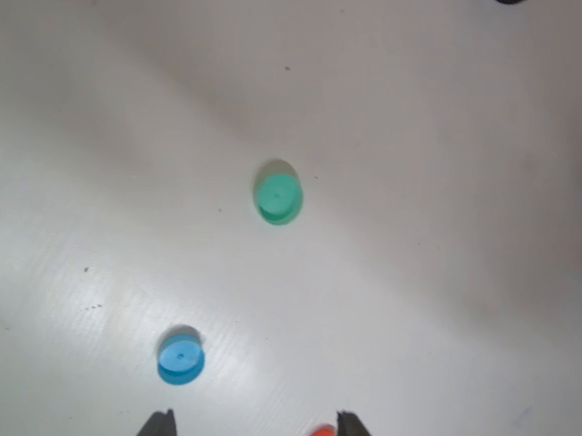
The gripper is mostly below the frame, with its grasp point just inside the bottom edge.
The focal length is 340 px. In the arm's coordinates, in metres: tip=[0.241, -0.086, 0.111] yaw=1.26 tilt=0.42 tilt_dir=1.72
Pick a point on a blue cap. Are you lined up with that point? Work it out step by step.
Blue cap: pixel (180, 354)
Spot straight below the gripper: (185, 284)
Gap right in the picture ≈ -0.005 m
Gap up in the picture ≈ -0.039 m
Picture right, in the arm's axes = (cos(yaw), sin(yaw)) = (cos(1.26), sin(1.26)) = (0.306, 0.952)
Picture up, in the arm's axes = (-sin(yaw), cos(yaw)) = (-0.952, 0.306)
Move = gap right · picture right + gap up · picture up = -0.005 · (0.306, 0.952) + (-0.039) · (-0.952, 0.306) = (0.036, -0.017) m
New position = tip + move = (0.241, -0.086) + (0.036, -0.017) = (0.277, -0.103) m
Length of the move = √(0.036² + (-0.017)²) = 0.040 m
Lined up (within 0.02 m)? 0.040 ≥ 0.02, so no
